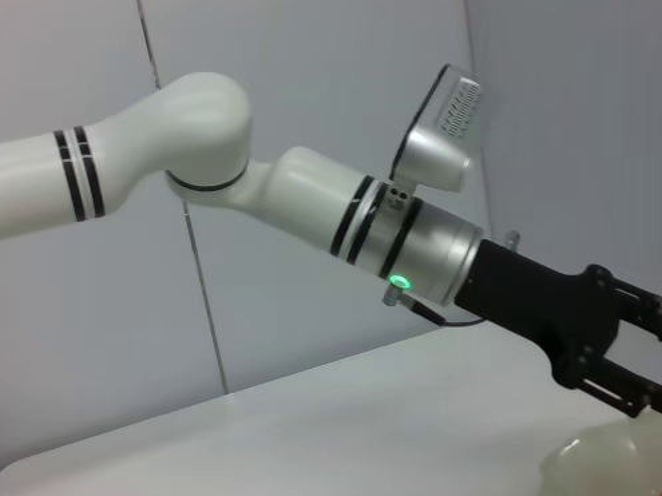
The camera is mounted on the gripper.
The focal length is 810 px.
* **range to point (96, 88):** 819 mm.
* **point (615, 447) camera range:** 641 mm.
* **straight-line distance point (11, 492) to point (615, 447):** 569 mm.
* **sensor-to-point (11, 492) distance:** 812 mm.
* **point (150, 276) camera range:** 895 mm.
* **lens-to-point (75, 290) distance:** 871 mm.
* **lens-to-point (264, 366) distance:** 969 mm.
